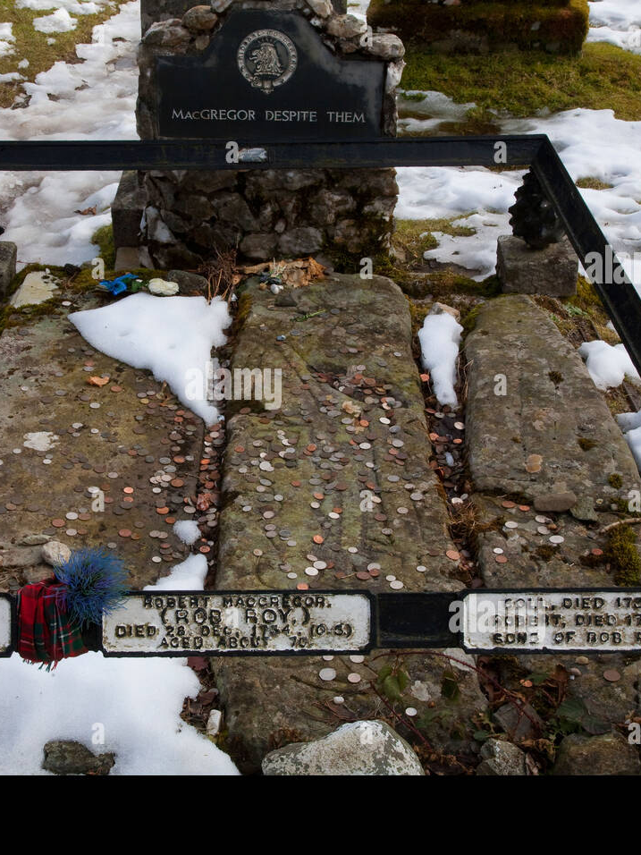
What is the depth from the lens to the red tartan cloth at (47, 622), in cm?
307.8
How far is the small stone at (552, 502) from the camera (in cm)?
445.3
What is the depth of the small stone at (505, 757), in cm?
338.1
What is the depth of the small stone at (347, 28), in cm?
571.1
